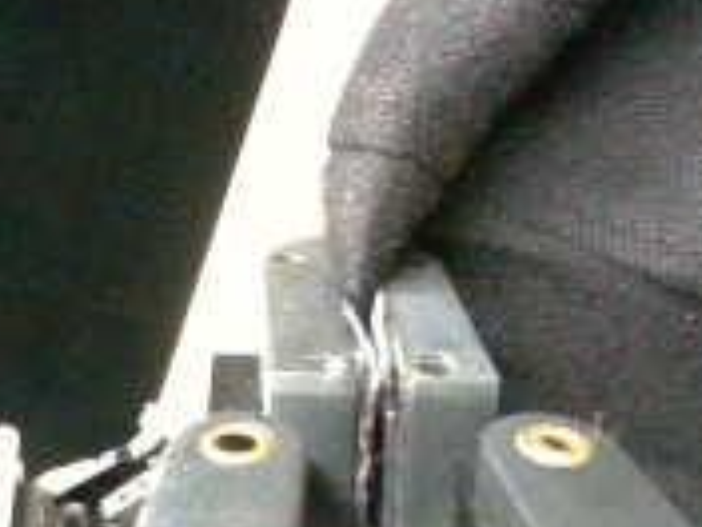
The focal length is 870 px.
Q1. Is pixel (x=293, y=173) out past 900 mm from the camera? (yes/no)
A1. no

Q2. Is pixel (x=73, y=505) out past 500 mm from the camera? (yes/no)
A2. no

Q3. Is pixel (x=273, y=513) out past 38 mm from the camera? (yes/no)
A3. yes

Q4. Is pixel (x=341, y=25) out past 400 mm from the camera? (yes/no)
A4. yes

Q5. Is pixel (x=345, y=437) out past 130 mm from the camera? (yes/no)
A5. no

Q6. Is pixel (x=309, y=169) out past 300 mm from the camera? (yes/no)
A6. yes

